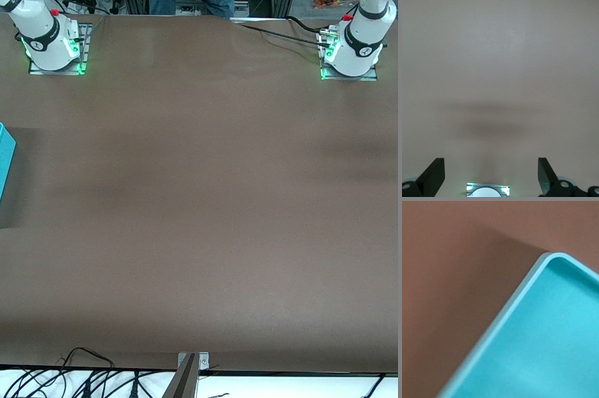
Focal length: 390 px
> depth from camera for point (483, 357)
47 centimeters
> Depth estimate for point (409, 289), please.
45 centimeters
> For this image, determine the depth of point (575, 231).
43 centimeters
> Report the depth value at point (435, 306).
45 centimeters
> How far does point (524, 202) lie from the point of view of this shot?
42 centimeters
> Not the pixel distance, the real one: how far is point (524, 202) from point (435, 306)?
16 centimeters
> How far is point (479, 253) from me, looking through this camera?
44 centimeters
